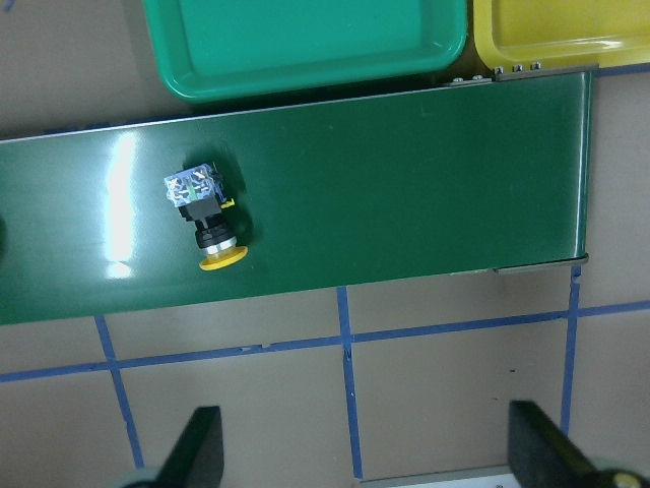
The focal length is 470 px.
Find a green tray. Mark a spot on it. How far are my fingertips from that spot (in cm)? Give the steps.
Where the fingertips would meet: at (361, 414), depth: about 16.0 cm
Green tray: at (219, 50), depth: about 40.1 cm
Ahead = object depth - fingertip depth = 40.1 - 16.0 = 24.1 cm
Right of the fingertips: about -10.3 cm
Down from the fingertips: about -22.2 cm
Distance = sqrt(ahead^2 + right^2 + down^2) = sqrt(24.1^2 + (-10.3)^2 + (-22.2)^2) = 34.3 cm
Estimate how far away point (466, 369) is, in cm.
51.1
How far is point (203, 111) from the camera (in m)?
0.417
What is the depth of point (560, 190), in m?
0.377
